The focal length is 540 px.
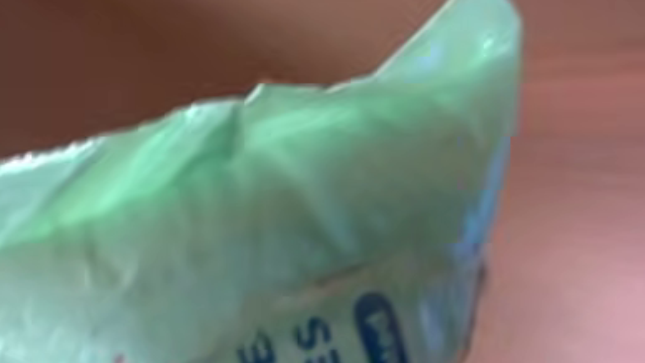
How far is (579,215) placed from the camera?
1.274 feet

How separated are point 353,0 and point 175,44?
24.7cm

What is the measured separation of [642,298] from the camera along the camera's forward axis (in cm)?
32.5

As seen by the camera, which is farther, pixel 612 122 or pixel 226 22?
pixel 226 22

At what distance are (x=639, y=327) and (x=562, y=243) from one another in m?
0.083

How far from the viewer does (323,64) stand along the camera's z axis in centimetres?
68.6

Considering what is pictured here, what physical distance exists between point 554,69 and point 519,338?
0.235m

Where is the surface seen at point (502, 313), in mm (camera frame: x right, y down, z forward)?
(133, 98, 399)

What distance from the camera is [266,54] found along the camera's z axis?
704 mm

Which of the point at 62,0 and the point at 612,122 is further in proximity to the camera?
the point at 62,0

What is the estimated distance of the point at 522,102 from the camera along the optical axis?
49.2 cm

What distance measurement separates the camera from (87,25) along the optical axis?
64.2 centimetres

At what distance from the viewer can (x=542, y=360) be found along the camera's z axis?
0.356m

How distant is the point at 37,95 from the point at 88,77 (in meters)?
0.064

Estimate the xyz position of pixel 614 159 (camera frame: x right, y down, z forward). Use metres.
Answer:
(0.203, -0.015, 0.389)

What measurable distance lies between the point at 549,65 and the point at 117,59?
18.94 inches

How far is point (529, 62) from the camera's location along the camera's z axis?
48.9 cm

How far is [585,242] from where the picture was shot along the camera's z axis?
1.228ft

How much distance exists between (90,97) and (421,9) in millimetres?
405

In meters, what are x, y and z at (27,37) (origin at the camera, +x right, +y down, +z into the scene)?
(-0.347, -0.169, 0.625)

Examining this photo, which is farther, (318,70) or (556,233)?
(318,70)
